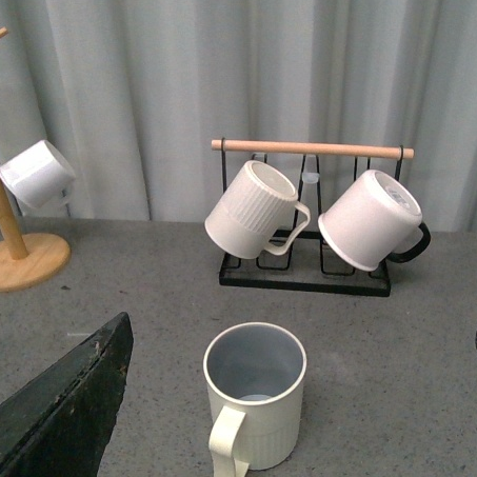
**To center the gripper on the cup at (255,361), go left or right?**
left

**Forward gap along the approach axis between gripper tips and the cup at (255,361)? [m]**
0.198 m

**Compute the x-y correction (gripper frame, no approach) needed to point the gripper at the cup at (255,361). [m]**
left by 0.015 m and down by 0.229 m

